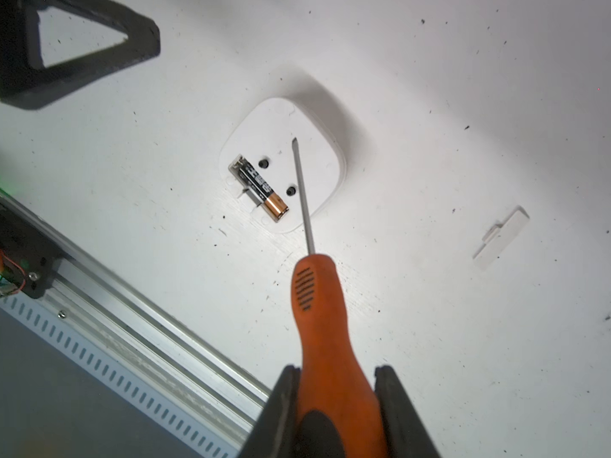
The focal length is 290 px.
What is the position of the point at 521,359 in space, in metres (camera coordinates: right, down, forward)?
(0.209, 0.118, 0.261)

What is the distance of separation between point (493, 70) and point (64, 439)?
651 mm

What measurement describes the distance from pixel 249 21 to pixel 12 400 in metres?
0.554

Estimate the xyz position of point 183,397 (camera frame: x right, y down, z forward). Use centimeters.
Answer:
(-14.3, 18.8, 36.6)

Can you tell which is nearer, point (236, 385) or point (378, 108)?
point (378, 108)

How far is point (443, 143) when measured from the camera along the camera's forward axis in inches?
9.08

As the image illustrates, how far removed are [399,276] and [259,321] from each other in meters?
0.155

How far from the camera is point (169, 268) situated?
0.326 meters

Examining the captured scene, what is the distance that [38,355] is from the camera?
405 millimetres

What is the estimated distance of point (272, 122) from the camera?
0.222 m

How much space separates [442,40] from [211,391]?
412 mm

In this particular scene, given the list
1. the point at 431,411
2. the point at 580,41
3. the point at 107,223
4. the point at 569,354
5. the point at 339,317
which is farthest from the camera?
the point at 107,223

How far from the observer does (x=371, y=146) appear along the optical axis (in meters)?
0.245

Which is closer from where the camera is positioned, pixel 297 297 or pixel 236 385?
pixel 297 297

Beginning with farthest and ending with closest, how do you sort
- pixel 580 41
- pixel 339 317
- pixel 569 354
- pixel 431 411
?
pixel 431 411 > pixel 569 354 > pixel 580 41 > pixel 339 317

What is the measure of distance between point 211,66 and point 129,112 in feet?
0.317

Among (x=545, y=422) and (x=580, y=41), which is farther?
(x=545, y=422)

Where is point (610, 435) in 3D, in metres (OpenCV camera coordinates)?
(0.300, 0.189, 0.259)

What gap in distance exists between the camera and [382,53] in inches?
8.88

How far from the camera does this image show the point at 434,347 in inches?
10.92

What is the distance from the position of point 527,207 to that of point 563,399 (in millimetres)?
185

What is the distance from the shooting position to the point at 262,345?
323 millimetres

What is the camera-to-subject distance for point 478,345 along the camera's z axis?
267 mm
